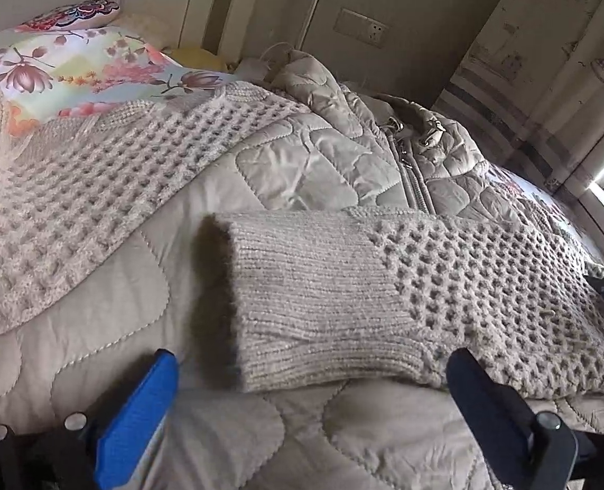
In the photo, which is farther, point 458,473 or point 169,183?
point 169,183

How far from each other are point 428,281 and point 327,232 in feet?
0.197

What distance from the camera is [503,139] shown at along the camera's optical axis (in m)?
0.683

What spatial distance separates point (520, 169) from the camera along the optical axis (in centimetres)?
64.7

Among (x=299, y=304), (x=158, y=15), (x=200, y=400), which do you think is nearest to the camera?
(x=200, y=400)

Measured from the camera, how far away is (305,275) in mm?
147

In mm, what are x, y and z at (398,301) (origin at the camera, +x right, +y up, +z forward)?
(47, -27, 151)

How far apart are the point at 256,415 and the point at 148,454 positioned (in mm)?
41

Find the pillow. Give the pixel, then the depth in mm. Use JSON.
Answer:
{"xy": [76, 58], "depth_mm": 243}

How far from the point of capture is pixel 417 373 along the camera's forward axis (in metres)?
0.130

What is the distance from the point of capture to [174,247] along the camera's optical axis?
0.142m

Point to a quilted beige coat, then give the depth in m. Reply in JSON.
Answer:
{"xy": [272, 486], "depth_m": 0.084}

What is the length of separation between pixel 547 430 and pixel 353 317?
94mm

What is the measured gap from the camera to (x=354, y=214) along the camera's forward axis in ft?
0.620

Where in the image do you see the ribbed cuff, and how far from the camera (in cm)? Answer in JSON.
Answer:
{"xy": [293, 306], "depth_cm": 13.4}

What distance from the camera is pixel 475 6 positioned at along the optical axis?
2.523 feet

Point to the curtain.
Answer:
(578,31)

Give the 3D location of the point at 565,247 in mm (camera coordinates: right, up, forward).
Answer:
(260, 1, 245)

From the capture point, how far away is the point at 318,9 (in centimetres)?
81.5

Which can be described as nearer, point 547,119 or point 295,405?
point 295,405

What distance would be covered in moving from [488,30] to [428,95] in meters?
0.385
